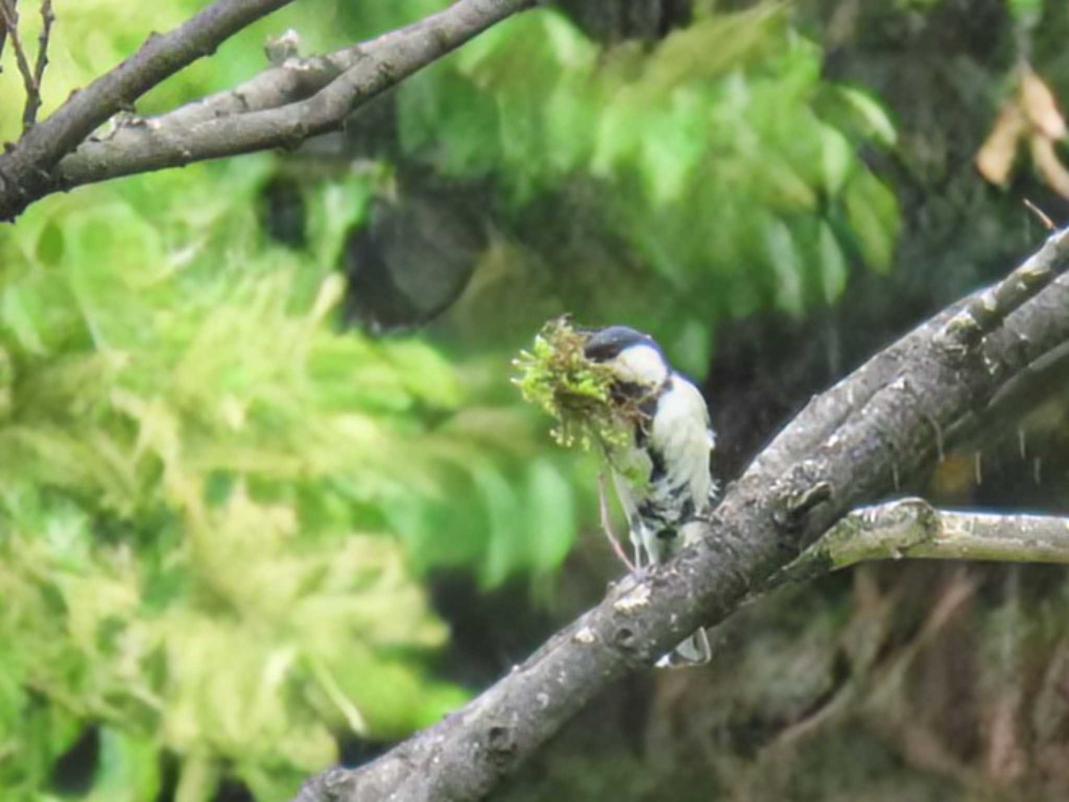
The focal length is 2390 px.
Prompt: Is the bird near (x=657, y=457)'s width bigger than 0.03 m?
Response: yes

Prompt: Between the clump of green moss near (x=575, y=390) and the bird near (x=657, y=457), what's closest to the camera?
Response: clump of green moss

